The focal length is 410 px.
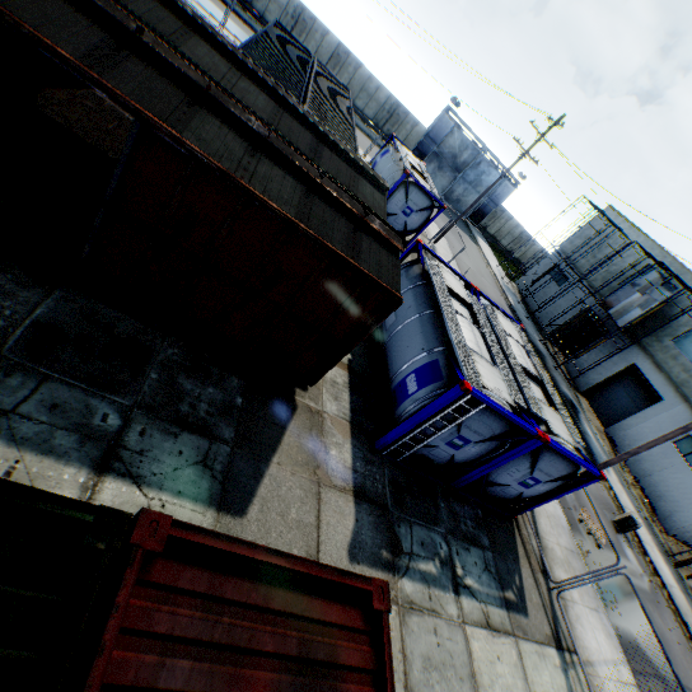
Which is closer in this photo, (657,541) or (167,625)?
(167,625)

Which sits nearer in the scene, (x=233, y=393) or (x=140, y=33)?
(x=140, y=33)

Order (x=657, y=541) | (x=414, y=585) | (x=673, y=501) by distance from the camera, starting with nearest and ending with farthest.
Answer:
(x=414, y=585) < (x=657, y=541) < (x=673, y=501)

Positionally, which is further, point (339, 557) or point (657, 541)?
point (657, 541)

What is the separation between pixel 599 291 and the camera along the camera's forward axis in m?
33.8

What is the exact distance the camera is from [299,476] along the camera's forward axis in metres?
8.17

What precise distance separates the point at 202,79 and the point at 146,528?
23.7ft

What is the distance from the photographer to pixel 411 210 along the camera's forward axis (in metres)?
22.2

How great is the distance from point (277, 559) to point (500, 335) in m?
11.7

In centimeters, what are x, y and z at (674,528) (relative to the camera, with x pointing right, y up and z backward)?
(1823, -1018, -2249)

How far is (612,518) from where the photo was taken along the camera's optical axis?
1940cm

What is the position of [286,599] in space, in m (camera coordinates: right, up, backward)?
(-0.52, -2.22, -3.42)

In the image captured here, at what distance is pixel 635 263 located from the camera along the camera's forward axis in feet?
104

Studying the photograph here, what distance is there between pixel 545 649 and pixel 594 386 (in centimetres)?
2504

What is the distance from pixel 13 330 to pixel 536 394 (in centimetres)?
1276

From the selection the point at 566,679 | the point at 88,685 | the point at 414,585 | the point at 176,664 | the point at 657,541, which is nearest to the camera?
the point at 88,685

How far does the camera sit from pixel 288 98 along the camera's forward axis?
1017cm

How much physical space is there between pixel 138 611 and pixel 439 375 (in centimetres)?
818

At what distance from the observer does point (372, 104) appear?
39.8 m

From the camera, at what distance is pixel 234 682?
279 cm

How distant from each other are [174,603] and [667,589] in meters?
23.3

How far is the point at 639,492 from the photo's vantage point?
2452 centimetres

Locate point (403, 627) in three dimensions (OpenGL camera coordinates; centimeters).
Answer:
(110, -540, -753)
